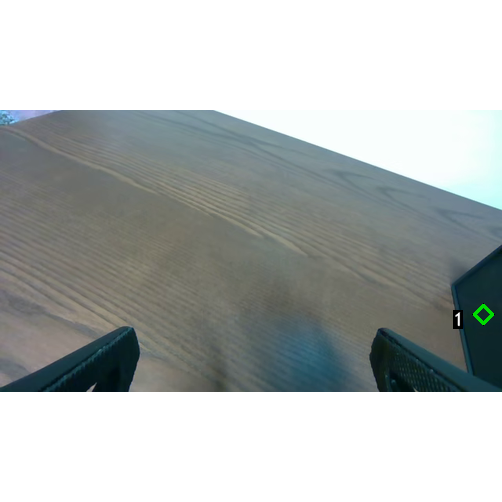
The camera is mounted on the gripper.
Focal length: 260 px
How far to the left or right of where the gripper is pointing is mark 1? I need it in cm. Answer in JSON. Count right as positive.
{"right_cm": 23.8}
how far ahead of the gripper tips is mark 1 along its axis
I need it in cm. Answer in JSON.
{"result_cm": 13.5}
